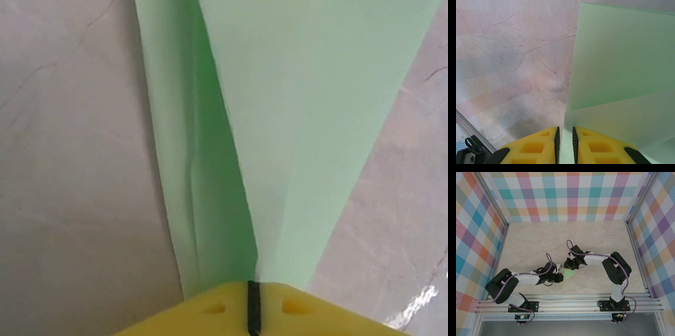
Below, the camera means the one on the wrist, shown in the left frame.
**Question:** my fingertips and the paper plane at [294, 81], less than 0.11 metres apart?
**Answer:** Yes.

